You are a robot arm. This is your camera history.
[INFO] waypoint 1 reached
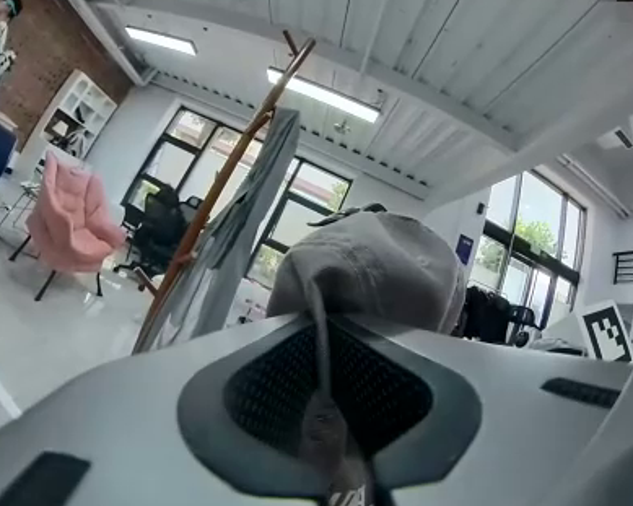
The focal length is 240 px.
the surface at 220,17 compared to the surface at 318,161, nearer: surface at 220,17
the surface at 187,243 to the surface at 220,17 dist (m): 2.61
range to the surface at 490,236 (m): 4.28
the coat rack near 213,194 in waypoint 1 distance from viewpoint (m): 0.61
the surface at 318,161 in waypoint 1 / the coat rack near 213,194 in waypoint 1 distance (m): 3.46
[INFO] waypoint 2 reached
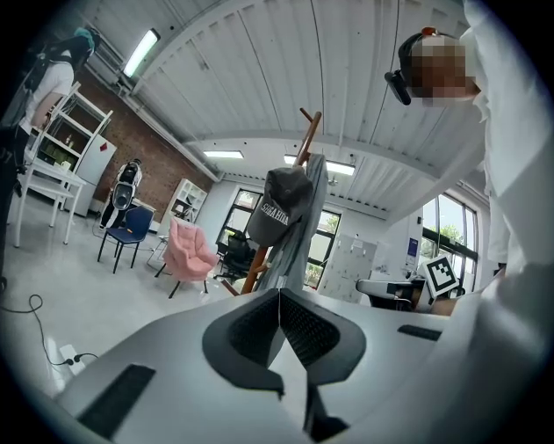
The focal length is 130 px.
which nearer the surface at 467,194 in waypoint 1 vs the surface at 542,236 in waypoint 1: surface at 467,194 in waypoint 1
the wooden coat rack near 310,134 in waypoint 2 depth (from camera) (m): 0.52
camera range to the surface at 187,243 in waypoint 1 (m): 0.60
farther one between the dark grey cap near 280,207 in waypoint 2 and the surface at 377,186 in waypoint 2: surface at 377,186 in waypoint 2
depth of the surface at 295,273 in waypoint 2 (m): 0.42
